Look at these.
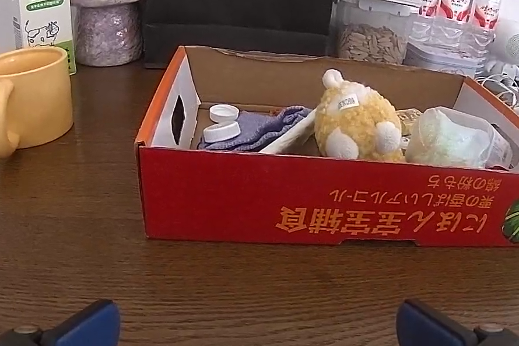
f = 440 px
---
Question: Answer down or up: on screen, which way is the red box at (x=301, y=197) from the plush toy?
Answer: down

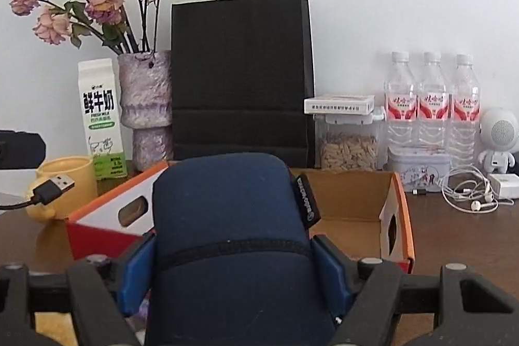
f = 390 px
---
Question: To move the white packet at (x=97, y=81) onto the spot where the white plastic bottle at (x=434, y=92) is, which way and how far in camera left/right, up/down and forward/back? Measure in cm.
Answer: right 61.2cm; down 2.9cm; back 7.9cm

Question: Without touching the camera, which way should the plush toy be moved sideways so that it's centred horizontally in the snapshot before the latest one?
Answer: left

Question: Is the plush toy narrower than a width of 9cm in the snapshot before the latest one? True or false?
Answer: true

